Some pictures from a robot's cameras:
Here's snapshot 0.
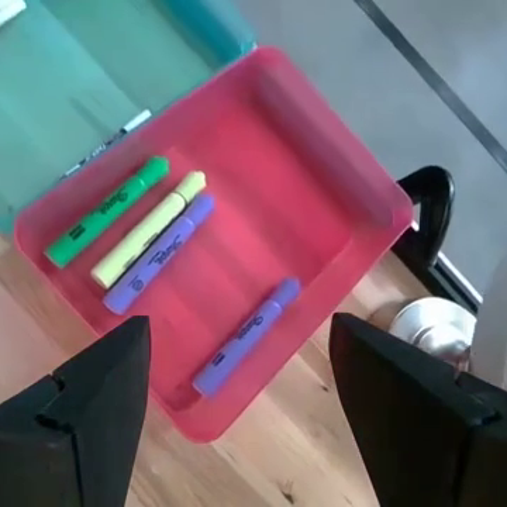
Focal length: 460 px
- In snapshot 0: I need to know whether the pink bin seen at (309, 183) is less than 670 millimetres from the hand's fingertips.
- Yes.
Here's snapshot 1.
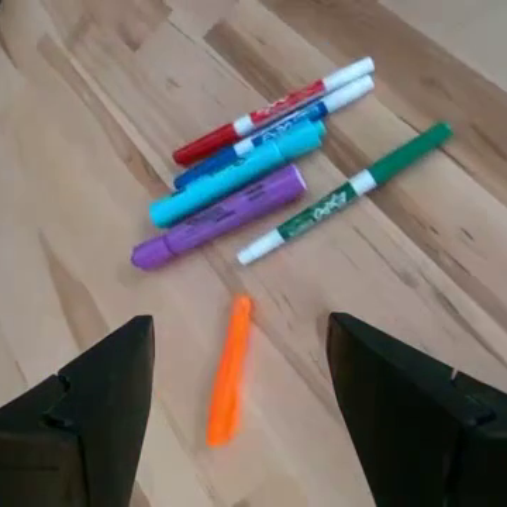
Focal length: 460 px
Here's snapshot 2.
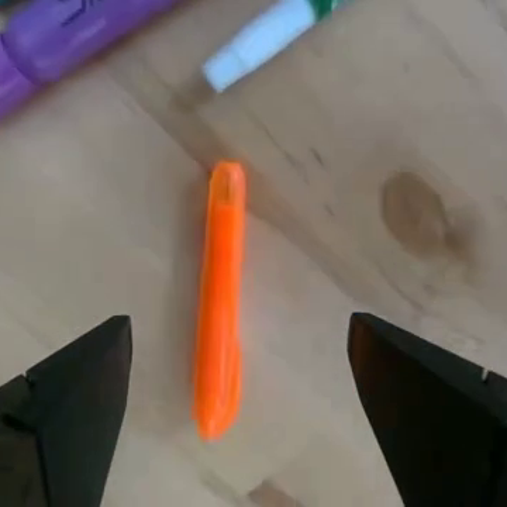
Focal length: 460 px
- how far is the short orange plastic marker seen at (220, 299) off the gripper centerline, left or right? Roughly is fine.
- 5 millimetres to the left.
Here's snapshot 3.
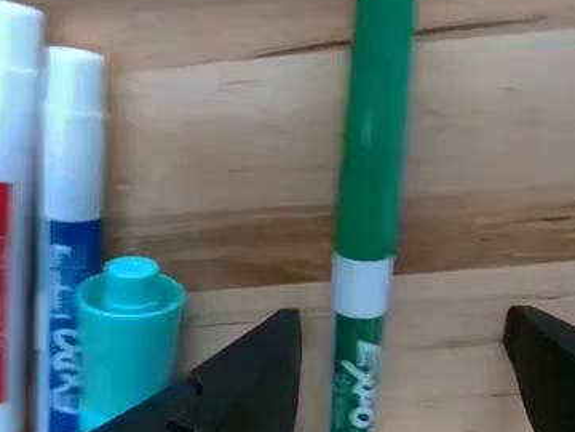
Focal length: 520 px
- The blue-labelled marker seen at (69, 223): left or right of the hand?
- Left.
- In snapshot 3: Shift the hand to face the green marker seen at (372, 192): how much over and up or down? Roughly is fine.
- 9 millimetres to the left / 33 millimetres up.
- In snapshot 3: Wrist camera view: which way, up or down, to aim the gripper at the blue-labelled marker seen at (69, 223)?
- Up.
